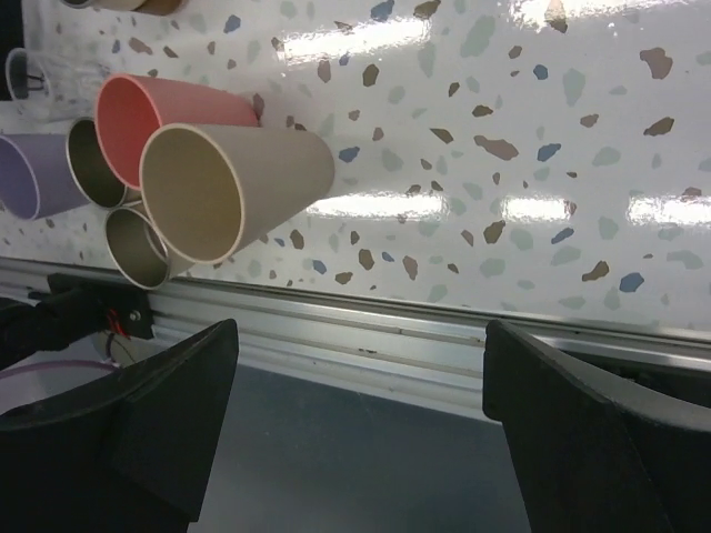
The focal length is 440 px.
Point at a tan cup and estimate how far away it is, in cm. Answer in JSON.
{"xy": [220, 185], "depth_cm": 32.3}
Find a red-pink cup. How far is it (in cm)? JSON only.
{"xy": [137, 104], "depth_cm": 31.9}
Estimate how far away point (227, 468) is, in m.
0.579
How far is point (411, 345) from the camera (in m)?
0.384
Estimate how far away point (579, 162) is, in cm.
28.0
